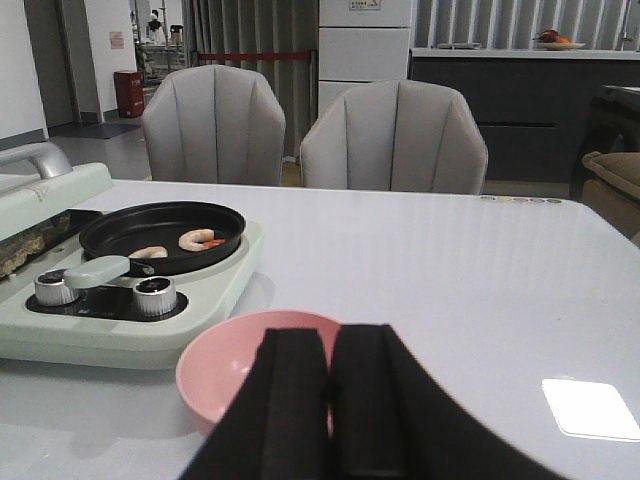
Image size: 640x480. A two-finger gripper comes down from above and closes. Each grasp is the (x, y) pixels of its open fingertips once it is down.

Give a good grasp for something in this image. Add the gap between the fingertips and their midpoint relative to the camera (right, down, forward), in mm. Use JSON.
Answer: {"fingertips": [[119, 307], [190, 296]], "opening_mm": 55, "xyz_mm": [-131, 60, 402]}

